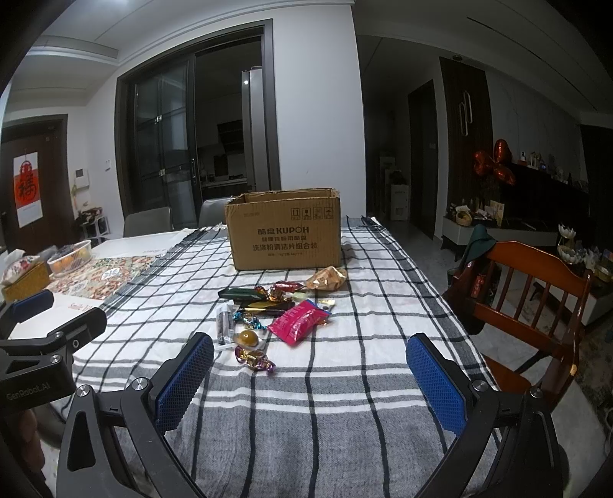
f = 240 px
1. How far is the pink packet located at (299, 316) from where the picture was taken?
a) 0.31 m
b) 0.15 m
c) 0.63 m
a) 0.31 m
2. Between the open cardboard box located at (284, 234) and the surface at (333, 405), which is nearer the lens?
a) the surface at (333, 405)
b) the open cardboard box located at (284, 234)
a) the surface at (333, 405)
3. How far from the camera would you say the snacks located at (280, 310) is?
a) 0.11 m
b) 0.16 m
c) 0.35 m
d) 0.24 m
c) 0.35 m
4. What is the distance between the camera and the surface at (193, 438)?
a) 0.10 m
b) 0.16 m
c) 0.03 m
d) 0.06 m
b) 0.16 m
